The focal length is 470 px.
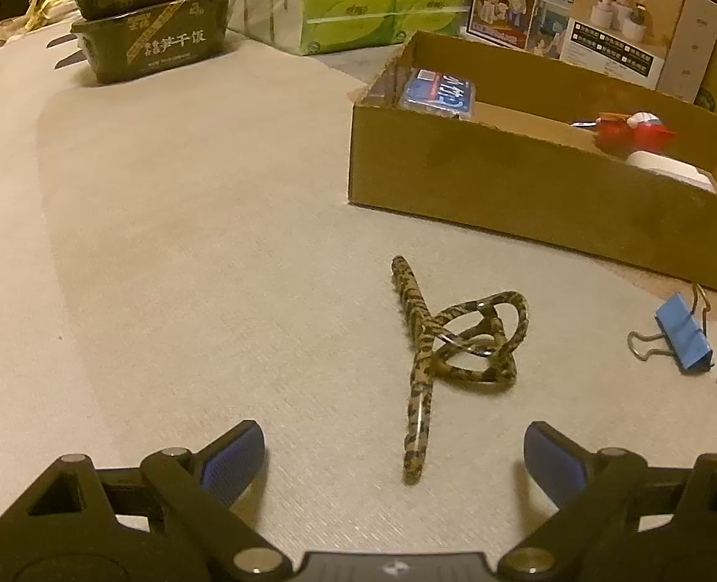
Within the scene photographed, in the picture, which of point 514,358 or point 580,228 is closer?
point 514,358

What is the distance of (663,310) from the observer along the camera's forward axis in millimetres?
214

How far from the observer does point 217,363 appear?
192 mm

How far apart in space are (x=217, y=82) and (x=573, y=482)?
466 millimetres

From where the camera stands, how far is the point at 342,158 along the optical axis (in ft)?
1.040

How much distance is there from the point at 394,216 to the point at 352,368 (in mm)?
111

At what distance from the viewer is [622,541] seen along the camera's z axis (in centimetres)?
5.4

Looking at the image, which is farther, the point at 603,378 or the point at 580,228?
the point at 580,228

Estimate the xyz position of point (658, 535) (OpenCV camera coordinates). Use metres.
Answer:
(0.046, 0.038, 0.053)

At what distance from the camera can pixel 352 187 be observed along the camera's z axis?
10.49 inches

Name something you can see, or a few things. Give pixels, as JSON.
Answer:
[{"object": "leopard-print hair clip", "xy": [445, 350]}]

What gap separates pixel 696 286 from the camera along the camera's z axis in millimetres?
240

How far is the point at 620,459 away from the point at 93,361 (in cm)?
20.7

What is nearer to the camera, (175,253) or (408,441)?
(408,441)

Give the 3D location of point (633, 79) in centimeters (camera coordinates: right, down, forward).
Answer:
(28.3, -22.9, 39.1)

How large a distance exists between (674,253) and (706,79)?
38.2 cm

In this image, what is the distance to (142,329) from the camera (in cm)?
20.2

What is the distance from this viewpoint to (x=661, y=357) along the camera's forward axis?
203 mm
